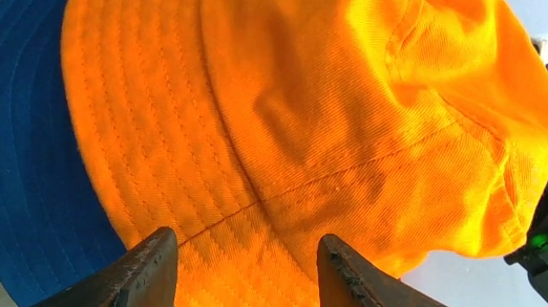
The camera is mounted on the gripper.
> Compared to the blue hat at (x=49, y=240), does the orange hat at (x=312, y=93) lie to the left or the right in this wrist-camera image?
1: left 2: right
2
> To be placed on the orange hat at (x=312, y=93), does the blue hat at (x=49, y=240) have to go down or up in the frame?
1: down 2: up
2
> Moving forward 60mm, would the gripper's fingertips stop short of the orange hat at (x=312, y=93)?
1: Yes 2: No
2
